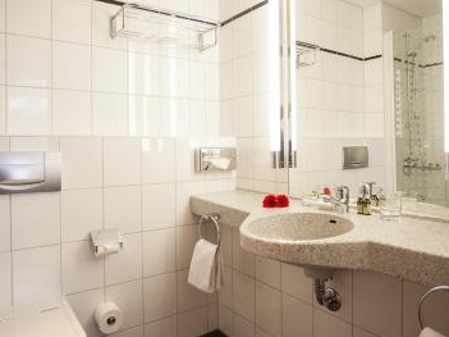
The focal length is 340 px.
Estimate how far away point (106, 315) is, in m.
1.657
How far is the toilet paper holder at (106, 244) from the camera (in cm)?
167.8
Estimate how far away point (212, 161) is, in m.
2.068
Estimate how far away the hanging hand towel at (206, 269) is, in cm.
173.4
